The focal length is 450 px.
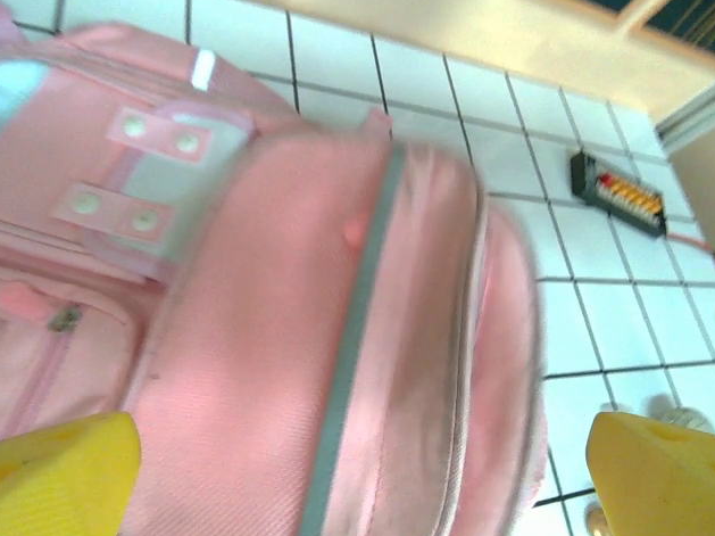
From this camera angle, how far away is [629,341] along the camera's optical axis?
48.9 centimetres

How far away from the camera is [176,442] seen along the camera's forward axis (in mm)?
196

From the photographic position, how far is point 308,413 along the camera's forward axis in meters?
0.225

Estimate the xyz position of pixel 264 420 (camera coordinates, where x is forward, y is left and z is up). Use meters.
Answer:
(0.214, 0.045, -0.073)

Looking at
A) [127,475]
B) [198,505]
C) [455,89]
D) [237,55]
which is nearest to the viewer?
[127,475]

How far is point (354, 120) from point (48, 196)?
28.8cm

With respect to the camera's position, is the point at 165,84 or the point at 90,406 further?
the point at 165,84

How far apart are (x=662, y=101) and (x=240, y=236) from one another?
0.749 m

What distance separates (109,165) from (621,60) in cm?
65.3

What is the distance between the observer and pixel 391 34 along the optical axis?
0.524 meters

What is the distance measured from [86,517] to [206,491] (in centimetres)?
12.9

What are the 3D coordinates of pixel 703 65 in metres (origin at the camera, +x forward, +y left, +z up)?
(0.642, -0.494, 0.289)

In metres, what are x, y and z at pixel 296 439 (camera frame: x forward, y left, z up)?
(0.216, 0.030, -0.083)

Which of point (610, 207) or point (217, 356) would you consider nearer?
point (217, 356)

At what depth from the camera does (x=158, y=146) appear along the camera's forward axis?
0.284 metres

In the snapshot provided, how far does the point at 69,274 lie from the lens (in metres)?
0.229

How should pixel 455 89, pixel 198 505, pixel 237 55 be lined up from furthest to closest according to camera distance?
pixel 455 89 > pixel 237 55 > pixel 198 505

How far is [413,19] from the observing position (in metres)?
0.512

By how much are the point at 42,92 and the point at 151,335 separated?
17.3 centimetres

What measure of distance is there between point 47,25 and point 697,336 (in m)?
0.742

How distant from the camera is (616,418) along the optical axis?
0.285ft

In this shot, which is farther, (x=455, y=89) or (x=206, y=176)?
(x=455, y=89)

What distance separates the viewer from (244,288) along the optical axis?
0.240 m
